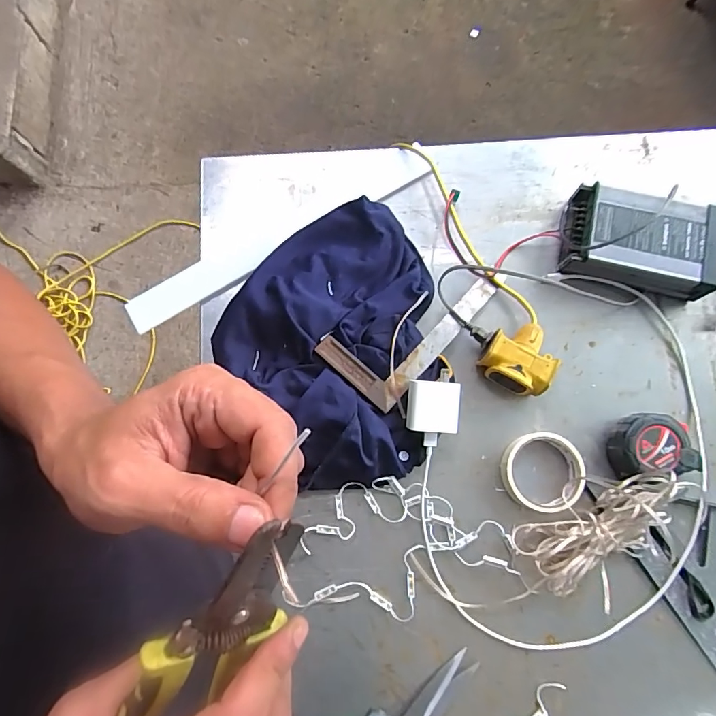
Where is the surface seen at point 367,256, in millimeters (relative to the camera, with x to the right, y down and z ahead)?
(12, -127, 568)

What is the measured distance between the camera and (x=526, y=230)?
0.616 metres

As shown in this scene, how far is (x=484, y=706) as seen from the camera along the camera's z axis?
0.482 metres

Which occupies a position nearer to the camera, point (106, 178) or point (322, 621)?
point (322, 621)

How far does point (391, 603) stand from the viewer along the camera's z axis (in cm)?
49.8

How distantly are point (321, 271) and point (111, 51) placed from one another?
171.4 cm

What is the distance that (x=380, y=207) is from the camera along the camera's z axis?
1.930 feet

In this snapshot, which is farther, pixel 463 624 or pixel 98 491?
pixel 463 624

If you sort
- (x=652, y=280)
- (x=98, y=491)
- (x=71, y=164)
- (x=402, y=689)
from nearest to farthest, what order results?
(x=98, y=491)
(x=402, y=689)
(x=652, y=280)
(x=71, y=164)

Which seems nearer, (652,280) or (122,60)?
(652,280)

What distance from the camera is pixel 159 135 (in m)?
1.594

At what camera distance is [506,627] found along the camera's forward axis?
0.500 m

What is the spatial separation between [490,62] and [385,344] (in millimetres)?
1540

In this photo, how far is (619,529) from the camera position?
0.493 metres

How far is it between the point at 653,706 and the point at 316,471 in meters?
0.456

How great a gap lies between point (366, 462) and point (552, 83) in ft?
5.442

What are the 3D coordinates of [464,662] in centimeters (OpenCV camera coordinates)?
(11.8, 33.7, 48.8)

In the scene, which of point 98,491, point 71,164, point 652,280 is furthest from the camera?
point 71,164

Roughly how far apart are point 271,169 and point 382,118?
1.139 m

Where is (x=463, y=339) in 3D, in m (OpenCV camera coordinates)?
(0.134, -0.023, 0.571)

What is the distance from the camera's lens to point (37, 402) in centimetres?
22.2

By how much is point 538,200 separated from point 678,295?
218 mm

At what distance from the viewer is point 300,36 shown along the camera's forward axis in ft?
5.550
